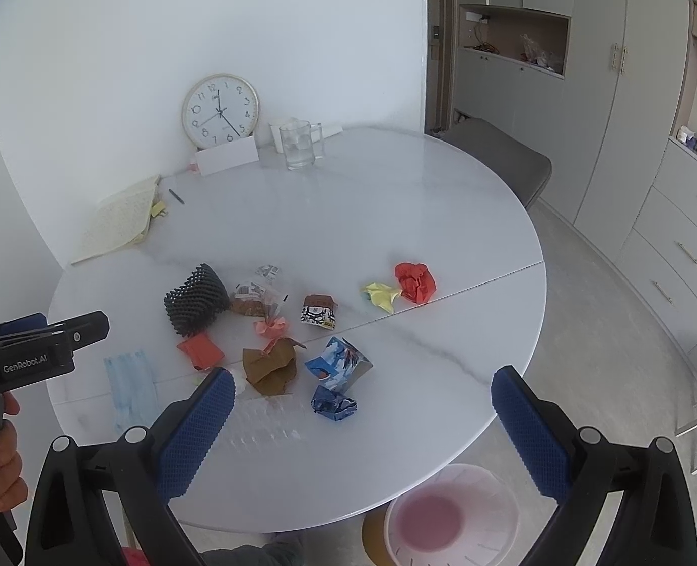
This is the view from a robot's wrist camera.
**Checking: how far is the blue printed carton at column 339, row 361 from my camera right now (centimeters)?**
The depth is 37.4 cm.

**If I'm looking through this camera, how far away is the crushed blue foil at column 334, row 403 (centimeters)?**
Depth: 34.3 cm.

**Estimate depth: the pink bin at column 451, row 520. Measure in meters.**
Close to 0.538 m.

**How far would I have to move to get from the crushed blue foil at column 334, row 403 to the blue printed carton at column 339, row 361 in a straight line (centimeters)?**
approx 5.3 cm

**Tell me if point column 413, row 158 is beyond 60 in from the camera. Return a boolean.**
false

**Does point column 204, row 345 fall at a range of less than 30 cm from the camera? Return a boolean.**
false

